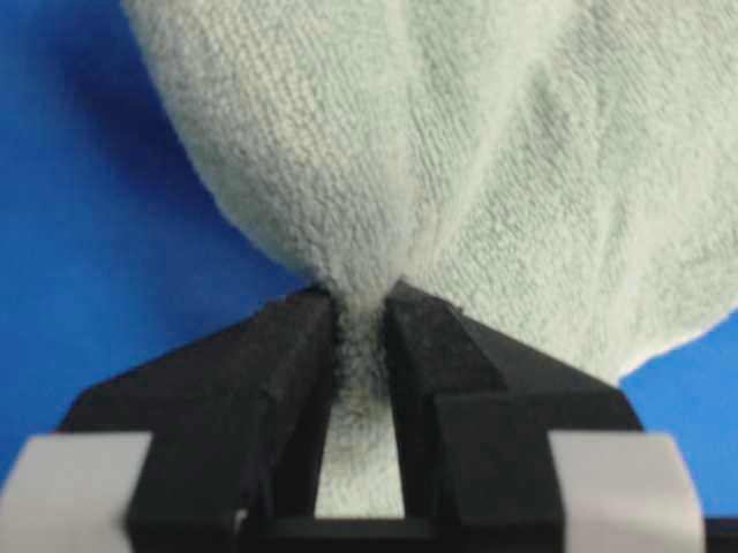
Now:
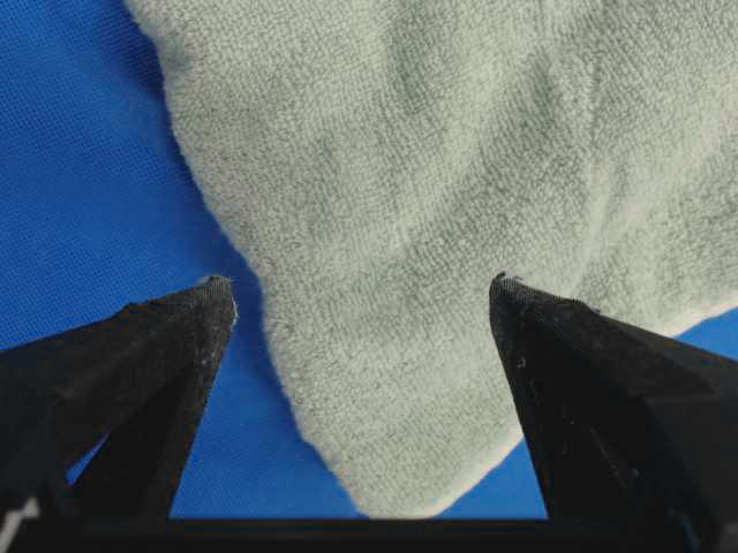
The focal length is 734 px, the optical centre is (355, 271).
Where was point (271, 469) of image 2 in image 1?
hidden
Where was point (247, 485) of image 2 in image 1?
hidden
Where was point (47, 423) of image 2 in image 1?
on the gripper
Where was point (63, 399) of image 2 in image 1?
on the gripper
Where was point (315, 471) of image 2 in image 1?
hidden
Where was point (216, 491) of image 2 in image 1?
hidden
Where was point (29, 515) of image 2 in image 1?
on the gripper
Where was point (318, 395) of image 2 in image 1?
hidden
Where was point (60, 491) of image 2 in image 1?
on the gripper
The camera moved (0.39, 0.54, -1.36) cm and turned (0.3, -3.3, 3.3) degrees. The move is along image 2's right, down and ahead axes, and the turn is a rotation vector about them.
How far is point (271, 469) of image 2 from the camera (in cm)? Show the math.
In image 1: hidden, so can't triangulate
Estimated depth: about 24.7 cm
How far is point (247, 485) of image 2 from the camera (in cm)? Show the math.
In image 1: hidden, so can't triangulate
Estimated depth: about 24.8 cm
